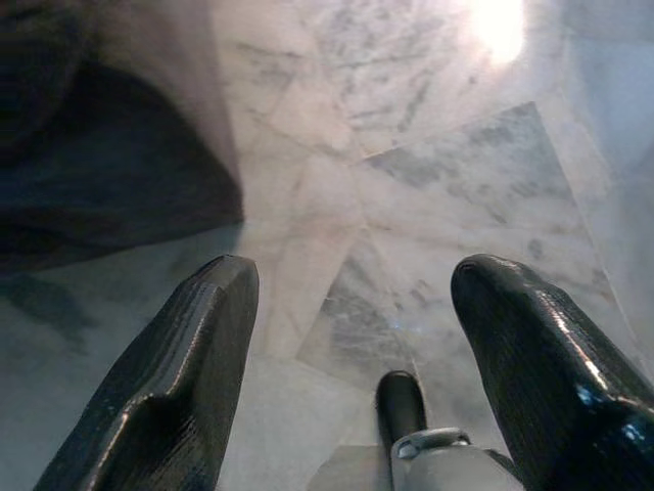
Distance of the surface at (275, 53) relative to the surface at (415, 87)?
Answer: Somewhere around 25.3 cm.
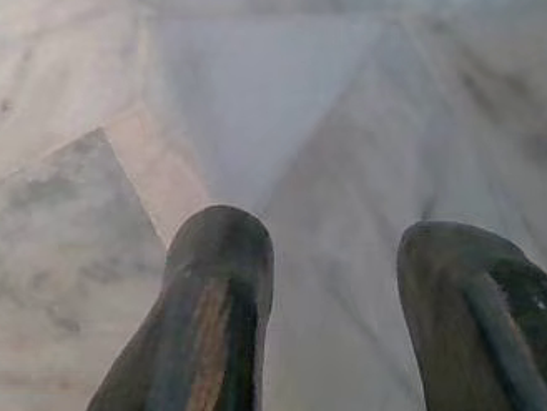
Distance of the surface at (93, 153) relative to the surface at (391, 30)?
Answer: Somewhere around 32.4 cm.
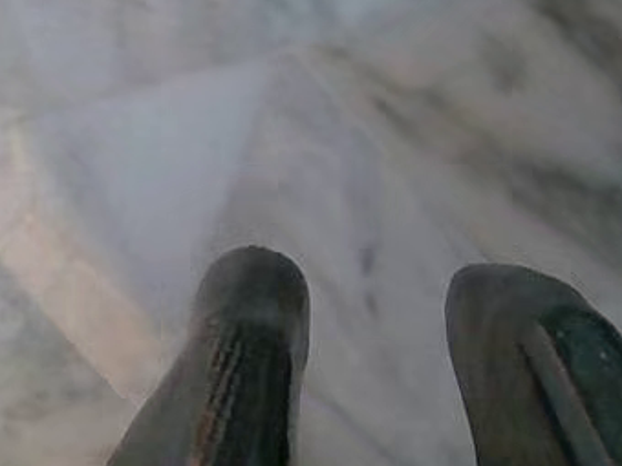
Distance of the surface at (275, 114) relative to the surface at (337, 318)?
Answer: Somewhere around 19.1 cm.
